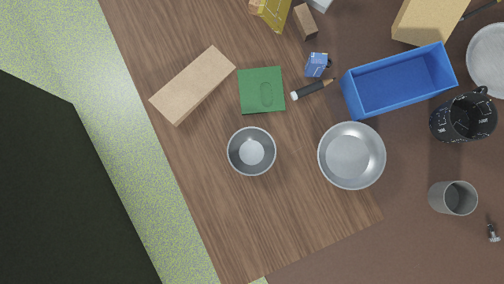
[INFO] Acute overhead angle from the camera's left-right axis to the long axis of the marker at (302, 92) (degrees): 23
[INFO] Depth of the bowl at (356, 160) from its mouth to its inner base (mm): 32
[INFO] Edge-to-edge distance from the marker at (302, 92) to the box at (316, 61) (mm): 6
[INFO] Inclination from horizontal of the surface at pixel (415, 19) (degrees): 52
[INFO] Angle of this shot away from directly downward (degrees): 7
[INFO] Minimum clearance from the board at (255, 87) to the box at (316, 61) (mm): 43
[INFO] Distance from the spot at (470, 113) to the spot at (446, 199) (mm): 165
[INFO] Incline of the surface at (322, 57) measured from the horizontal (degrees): 0
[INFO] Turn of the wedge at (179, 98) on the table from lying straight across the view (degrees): 46
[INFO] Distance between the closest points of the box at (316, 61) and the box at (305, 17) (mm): 49
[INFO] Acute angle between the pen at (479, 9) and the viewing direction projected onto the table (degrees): 61
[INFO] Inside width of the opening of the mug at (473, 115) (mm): 79
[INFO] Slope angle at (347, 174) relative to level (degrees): 2
